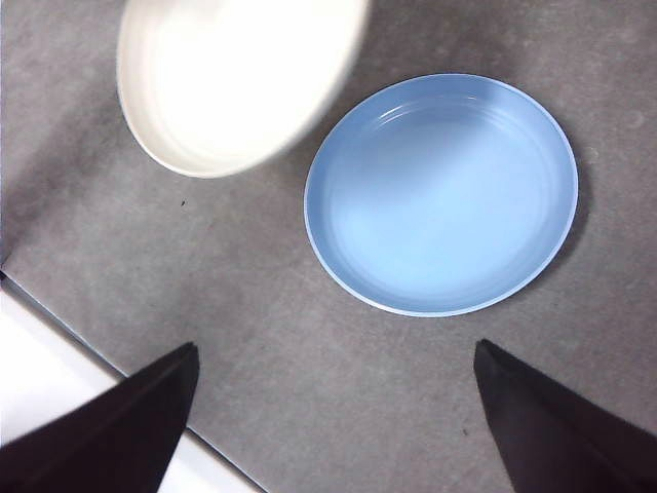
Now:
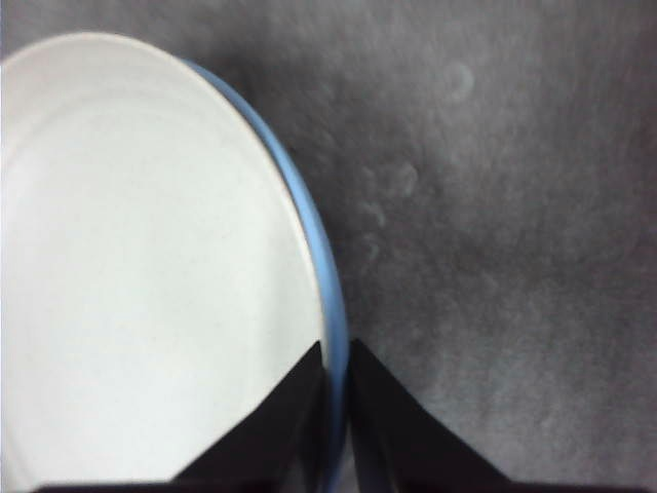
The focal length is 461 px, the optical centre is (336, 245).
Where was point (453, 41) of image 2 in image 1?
[643, 97]
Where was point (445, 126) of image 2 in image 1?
[625, 136]
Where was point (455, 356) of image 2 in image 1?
[591, 245]
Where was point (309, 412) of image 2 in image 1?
on the gripper
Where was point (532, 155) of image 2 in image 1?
out of view
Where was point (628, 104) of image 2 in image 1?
out of view
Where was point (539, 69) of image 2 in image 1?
out of view
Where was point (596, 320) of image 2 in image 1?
out of view
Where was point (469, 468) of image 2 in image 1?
on the gripper
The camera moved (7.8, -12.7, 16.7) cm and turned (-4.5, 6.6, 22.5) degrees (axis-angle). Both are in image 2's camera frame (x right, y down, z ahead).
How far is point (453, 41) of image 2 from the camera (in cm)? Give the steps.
In image 1: (643, 97)
Lens distortion: small
Without the rotation = (643, 97) rotated by (4.5, -6.6, -22.5) degrees = (499, -28)
Disparity in y = -28 - 41 = -69 px
Pixels from centre = -28 - 245 = -273 px
Depth = (focal length * move down - pixels from centre * move ahead) / disparity = (461 * (-12.7) - (-273) * 16.7) / (-69) = (-5854.7 - (-4559.1)) / (-69) = -1295.6 / (-69) = 18.8 cm
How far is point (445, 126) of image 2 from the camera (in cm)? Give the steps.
In image 1: (625, 136)
Lens distortion: small
Without the rotation = (625, 136) rotated by (4.5, -6.6, -22.5) degrees = (497, 15)
Disparity in y = 15 - 126 = -111 px
Pixels from centre = 15 - 245 = -230 px
Depth = (focal length * move down - pixels from centre * move ahead) / disparity = (461 * (-12.7) - (-230) * 16.7) / (-111) = (-5854.7 - (-3841)) / (-111) = -2013.7 / (-111) = 18.1 cm
